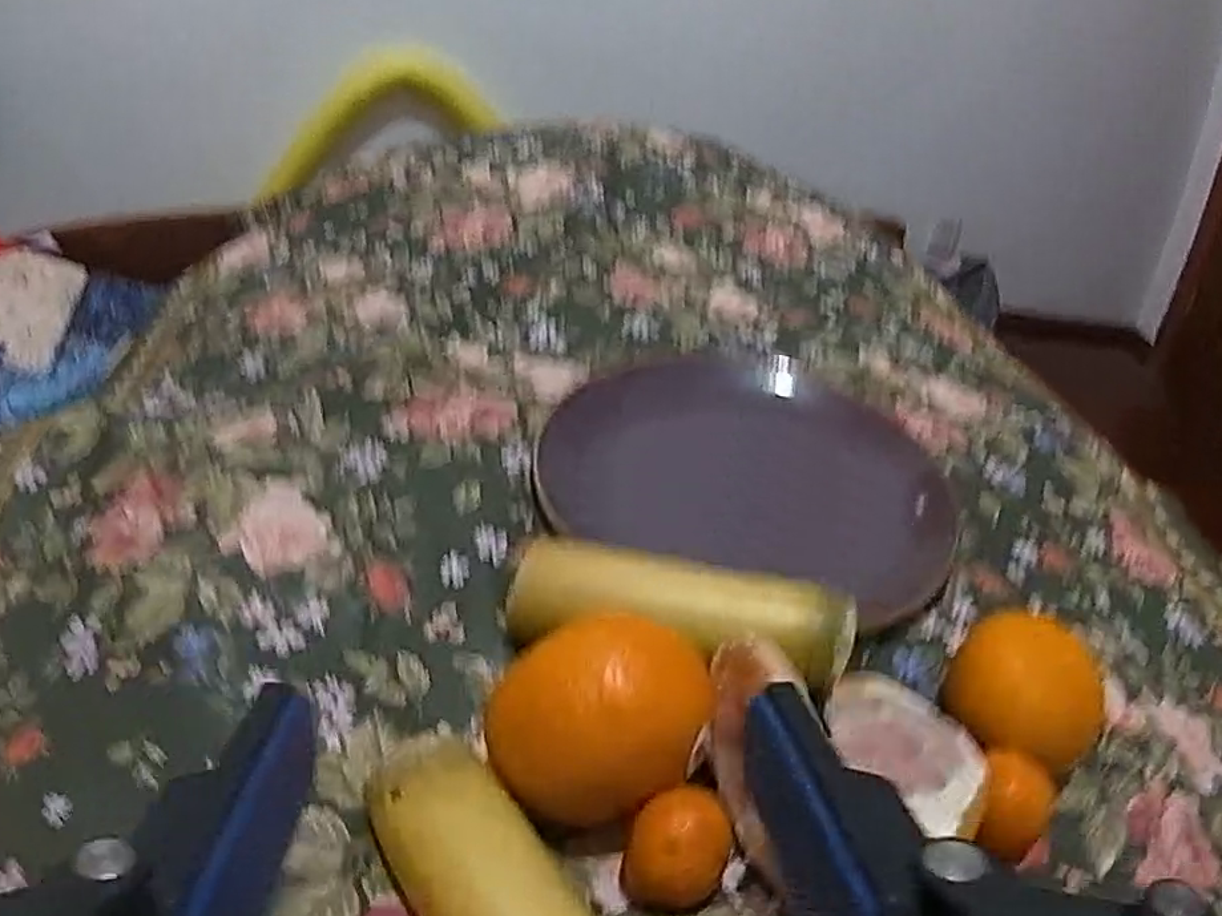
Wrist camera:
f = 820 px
Do you know how wide the large orange @ (593, 721) is in meters? Leave out the unit. 0.064
depth of the large orange @ (593, 721)
(Unit: meters) Leave out the unit. 0.203
Compute the norm of the vector from the purple plate @ (726, 463) to the large orange @ (593, 721). (Unit: meters) Leave out the unit. 0.208
